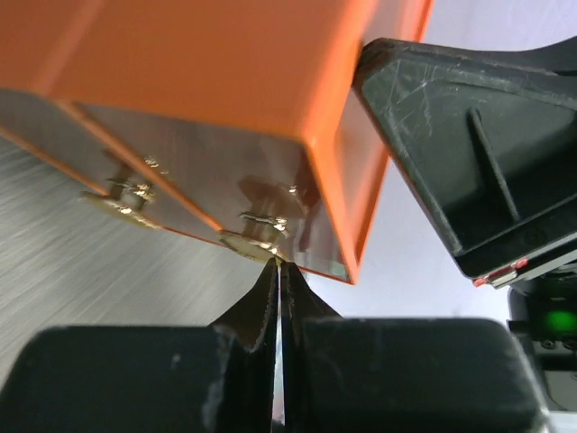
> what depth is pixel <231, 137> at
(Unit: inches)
3.1 in
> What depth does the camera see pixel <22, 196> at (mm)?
164 mm
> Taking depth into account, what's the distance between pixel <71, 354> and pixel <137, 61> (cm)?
7.3 cm
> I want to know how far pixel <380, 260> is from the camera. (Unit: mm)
653 mm
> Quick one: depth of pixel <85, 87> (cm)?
8.5 cm
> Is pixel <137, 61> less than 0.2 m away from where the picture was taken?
yes
